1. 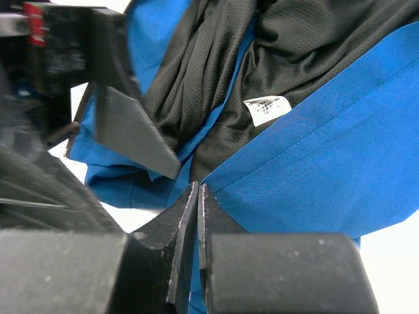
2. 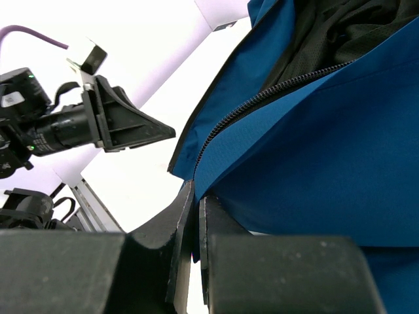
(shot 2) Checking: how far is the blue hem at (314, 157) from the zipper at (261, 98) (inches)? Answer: Roughly 2.0 inches.
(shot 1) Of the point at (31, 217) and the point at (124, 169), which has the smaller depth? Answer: The point at (31, 217).
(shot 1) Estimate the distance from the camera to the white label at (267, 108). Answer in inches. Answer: Roughly 9.2 inches.
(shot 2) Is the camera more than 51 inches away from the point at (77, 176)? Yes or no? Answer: No.
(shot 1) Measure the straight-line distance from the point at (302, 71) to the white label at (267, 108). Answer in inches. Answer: Roughly 1.8 inches.
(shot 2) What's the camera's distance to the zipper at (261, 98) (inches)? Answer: Roughly 5.8 inches.
